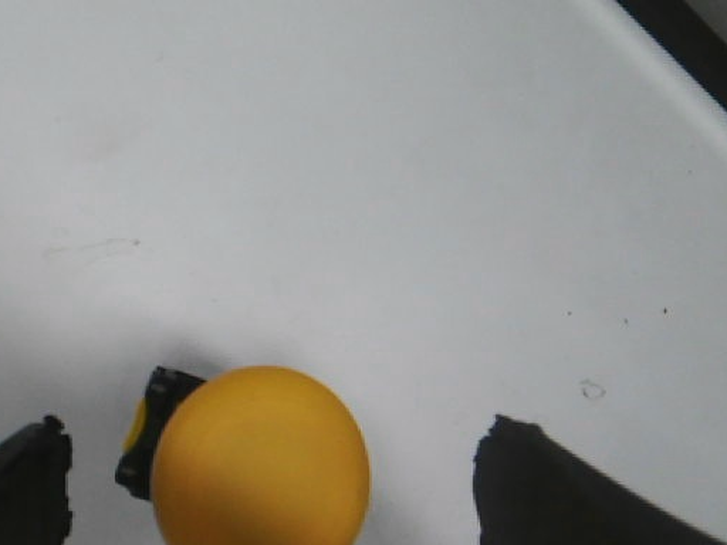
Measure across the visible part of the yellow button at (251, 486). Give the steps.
Actual size ≈ 3.8 cm
Edges: (162, 531), (359, 433)
Size in the image = √((359 - 162)² + (531 - 433)²) = 220 px
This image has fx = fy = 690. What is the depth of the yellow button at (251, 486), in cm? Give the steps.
Depth = focal length · actual size / size in the image = 690 · 3.8 / 220 = 11.9 cm
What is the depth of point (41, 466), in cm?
10.8
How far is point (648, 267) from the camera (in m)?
0.24
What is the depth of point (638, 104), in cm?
24.3
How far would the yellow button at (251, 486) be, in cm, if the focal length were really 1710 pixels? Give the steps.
Depth = focal length · actual size / size in the image = 1710 · 3.8 / 220 = 29.5 cm
